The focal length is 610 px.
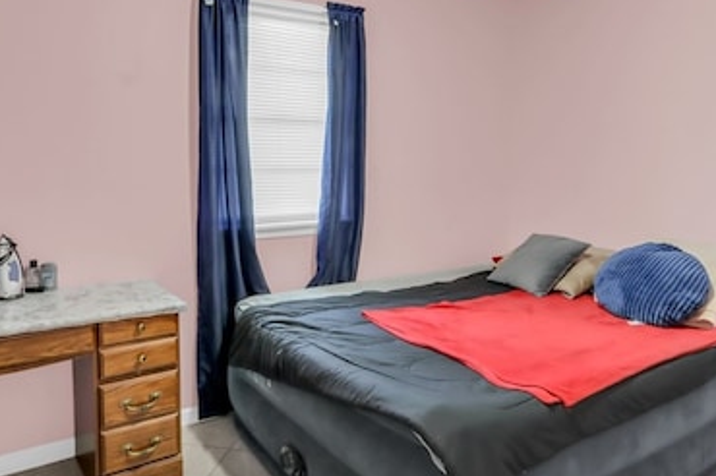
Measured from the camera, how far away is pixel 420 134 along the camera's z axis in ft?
12.6

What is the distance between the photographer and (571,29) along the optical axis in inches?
150

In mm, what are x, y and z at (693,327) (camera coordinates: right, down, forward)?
(1440, 382, 2635)

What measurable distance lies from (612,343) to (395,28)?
220 centimetres

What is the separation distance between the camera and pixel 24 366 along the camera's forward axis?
85.8 inches

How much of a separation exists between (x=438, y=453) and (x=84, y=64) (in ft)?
7.12

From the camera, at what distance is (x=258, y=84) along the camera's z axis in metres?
3.17

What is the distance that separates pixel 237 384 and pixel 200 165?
105 cm

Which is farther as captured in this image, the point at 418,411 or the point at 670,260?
the point at 670,260

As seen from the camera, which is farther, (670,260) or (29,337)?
(670,260)

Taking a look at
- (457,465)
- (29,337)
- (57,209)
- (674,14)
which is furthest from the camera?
(674,14)

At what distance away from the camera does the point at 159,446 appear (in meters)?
2.48

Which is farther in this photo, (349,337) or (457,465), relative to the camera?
(349,337)

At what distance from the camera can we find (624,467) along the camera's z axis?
2068 mm

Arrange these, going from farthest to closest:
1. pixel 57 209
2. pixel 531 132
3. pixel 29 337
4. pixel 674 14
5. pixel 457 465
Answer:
pixel 531 132 > pixel 674 14 > pixel 57 209 > pixel 29 337 > pixel 457 465

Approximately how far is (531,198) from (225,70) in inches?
90.0

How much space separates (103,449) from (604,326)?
209 centimetres

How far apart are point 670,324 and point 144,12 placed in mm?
2723

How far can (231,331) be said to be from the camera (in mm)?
3113

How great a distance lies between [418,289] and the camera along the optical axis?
3.33 metres

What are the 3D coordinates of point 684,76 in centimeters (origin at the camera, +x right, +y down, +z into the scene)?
(177, -88, 327)

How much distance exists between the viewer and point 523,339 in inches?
97.3

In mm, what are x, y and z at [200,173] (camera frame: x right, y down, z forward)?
(-761, -317, 2957)
